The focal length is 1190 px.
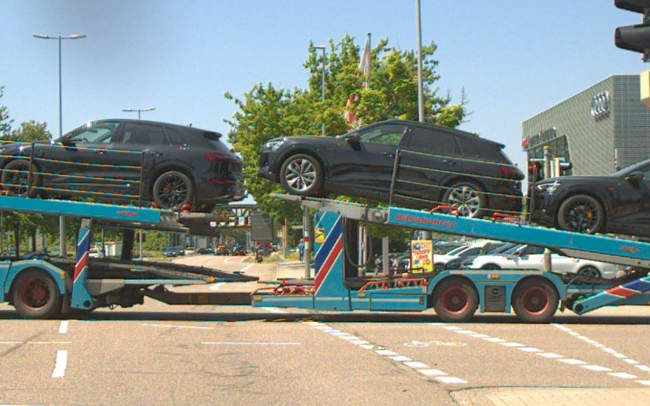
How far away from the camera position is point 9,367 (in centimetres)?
1334

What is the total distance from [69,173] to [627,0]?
1504cm

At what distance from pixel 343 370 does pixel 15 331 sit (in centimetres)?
764

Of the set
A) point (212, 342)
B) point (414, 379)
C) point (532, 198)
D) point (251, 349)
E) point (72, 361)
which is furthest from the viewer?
point (532, 198)

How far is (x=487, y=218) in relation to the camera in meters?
20.5

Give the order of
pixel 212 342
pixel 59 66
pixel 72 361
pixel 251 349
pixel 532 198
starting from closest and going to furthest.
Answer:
pixel 72 361
pixel 251 349
pixel 212 342
pixel 532 198
pixel 59 66

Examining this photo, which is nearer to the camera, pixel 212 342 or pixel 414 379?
pixel 414 379

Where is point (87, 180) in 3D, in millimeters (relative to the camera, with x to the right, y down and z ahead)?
(-4330, -389, 21726)

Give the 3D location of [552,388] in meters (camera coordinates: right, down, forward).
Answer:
(2.24, 1.75, 11.74)

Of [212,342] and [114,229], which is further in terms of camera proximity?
[114,229]

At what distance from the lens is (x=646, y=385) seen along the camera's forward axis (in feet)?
39.4

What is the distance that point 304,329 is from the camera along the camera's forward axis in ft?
61.8

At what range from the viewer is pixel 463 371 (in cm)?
1316

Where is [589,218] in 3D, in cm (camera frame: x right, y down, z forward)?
(456, 25, 2059)

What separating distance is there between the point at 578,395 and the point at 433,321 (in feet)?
29.2

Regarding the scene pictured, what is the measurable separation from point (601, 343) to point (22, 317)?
36.4ft

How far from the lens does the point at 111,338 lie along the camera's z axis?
17.4 meters

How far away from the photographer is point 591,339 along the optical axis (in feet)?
55.9

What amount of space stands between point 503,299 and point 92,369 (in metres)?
9.14

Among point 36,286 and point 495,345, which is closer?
point 495,345

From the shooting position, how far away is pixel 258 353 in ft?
49.5

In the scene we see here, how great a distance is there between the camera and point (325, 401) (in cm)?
1076

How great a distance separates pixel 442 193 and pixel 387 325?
243 cm
